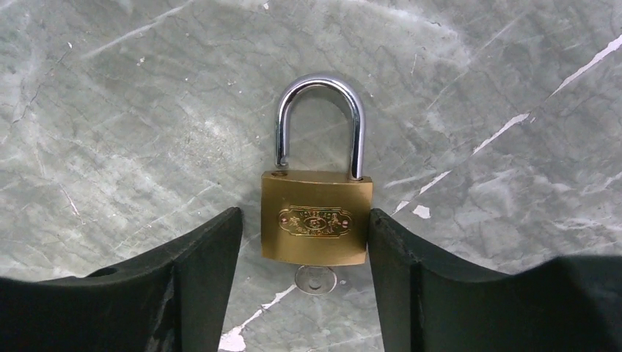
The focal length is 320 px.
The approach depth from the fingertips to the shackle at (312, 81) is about 4 centimeters.
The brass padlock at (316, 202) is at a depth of 14 centimeters.
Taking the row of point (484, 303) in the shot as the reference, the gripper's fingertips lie above it.
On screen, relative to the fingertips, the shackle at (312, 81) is higher.
